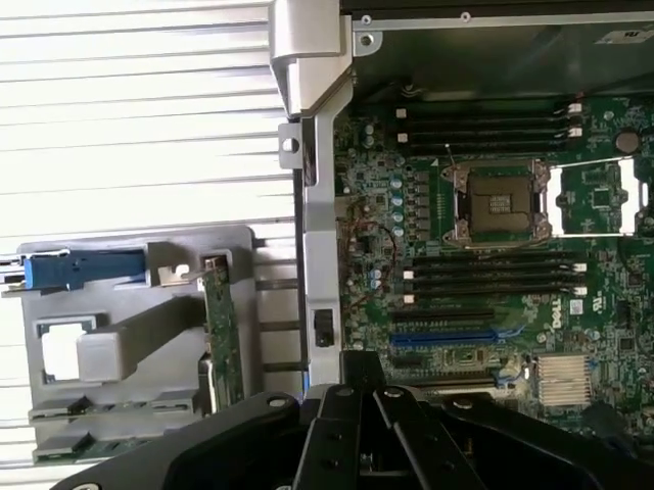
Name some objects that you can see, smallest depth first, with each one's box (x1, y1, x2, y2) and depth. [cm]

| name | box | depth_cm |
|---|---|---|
| open desktop computer chassis | [270, 0, 654, 385] | 20.3 |
| green circuit board | [202, 256, 244, 410] | 31.8 |
| green computer motherboard | [334, 97, 654, 447] | 36.0 |
| silver heatsink | [539, 355, 591, 406] | 36.1 |

